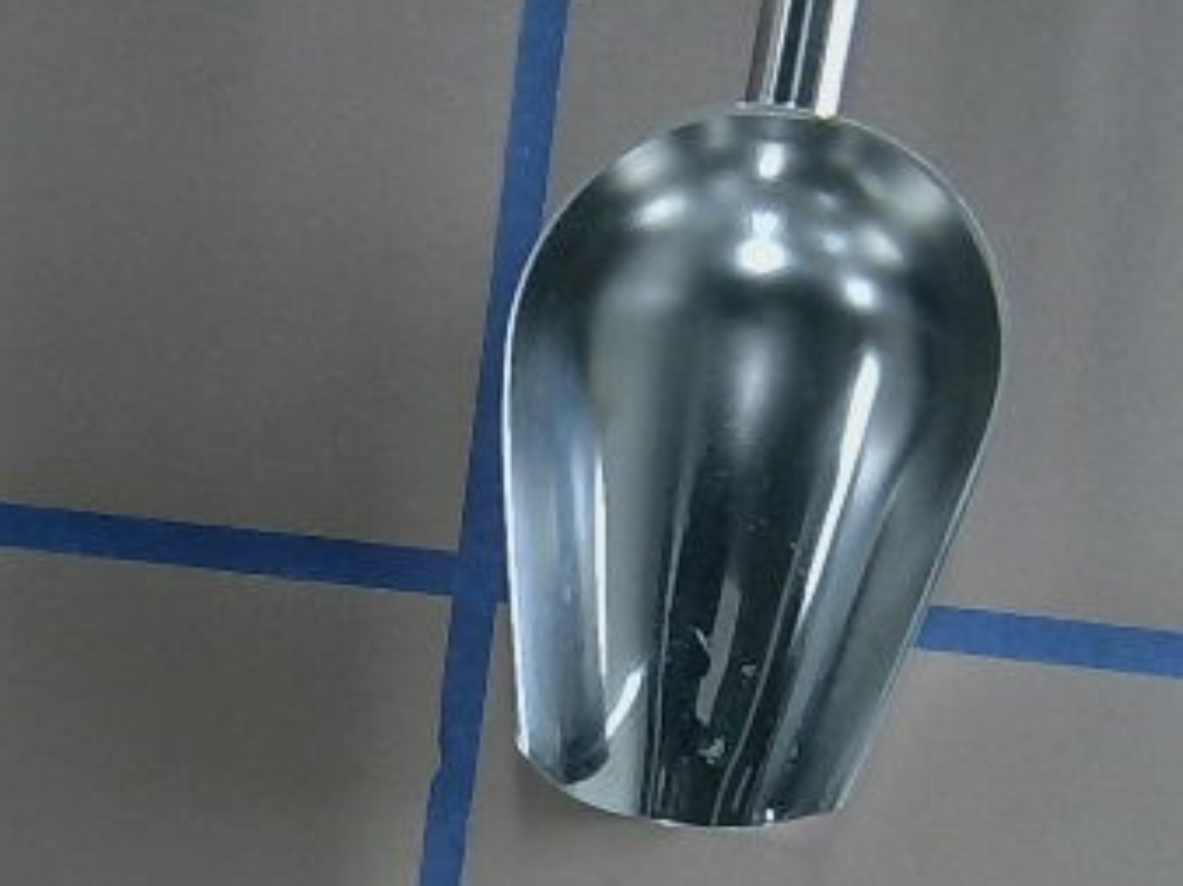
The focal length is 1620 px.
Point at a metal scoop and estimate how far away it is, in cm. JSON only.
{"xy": [743, 509], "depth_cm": 32.5}
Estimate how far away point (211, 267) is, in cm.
36.3
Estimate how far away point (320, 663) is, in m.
0.364
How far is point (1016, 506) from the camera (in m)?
0.355
